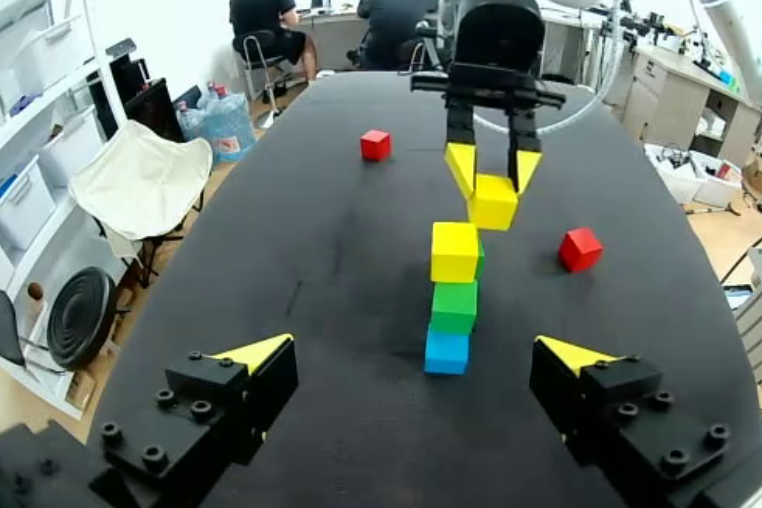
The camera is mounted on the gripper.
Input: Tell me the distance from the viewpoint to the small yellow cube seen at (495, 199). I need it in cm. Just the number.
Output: 22.6
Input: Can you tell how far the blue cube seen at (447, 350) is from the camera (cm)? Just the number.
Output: 21.9
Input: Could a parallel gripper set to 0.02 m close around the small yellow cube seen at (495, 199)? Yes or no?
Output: No
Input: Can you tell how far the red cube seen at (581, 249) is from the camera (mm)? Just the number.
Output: 285
